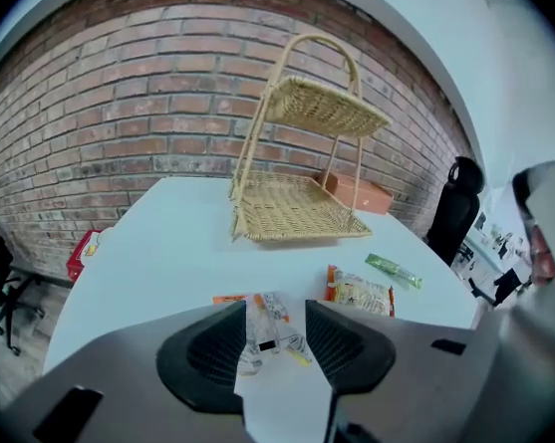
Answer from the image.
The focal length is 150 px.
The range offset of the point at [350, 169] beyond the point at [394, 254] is 27.4 cm.
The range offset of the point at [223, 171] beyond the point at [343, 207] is 15.0 cm.
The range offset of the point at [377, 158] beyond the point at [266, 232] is 33.2 cm.
